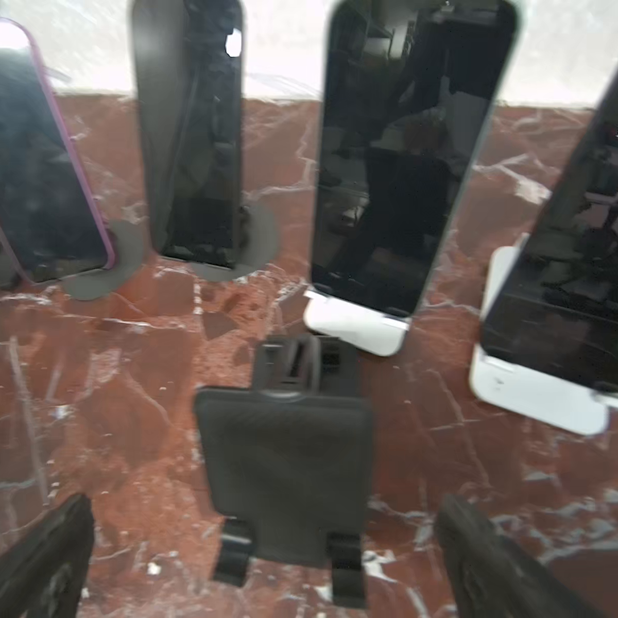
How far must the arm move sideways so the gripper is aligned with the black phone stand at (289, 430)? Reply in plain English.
Close to 0.4 inches to the right.

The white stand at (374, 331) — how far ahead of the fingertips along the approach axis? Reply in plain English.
5.6 inches along the approach axis.

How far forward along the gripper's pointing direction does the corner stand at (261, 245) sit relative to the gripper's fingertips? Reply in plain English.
8.9 inches or so.

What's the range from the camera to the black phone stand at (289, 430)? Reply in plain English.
It's roughly 5.1 inches from the lens.

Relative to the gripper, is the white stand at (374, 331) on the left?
No

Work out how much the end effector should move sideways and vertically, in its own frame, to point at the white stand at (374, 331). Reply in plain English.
It's 2.9 inches to the right and 1.1 inches down.

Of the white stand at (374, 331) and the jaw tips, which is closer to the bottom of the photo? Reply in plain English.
The jaw tips are nearer the bottom of the photo than the white stand at (374, 331).

